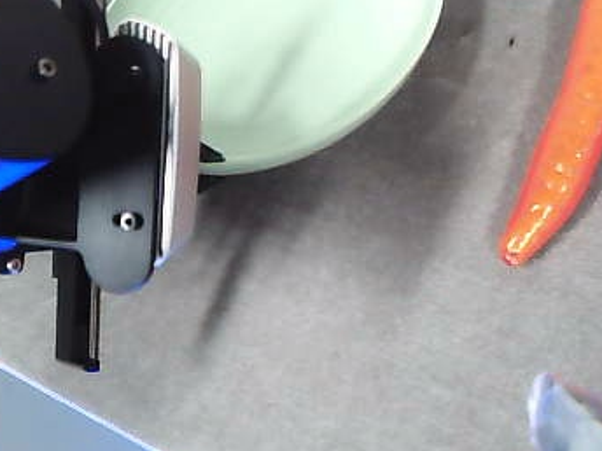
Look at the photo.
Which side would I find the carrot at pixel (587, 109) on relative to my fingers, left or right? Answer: Right
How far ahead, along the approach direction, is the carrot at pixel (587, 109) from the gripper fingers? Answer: 8.5 inches
